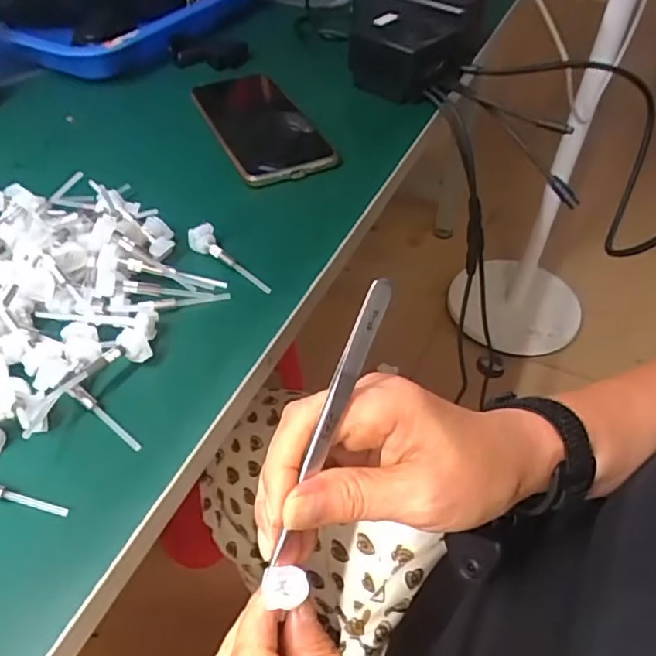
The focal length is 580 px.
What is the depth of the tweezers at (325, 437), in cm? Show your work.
Edge pixels: (385, 279), (269, 565)
Actual size parallel to the image plane ≈ 12.3 cm
Size in the image = √((385 − 269)² + (565 − 279)²) = 309 px
Distance from the camera = focal length × actual size ÷ size in the image = 580 × 12.3 ÷ 309 = 23.1 cm
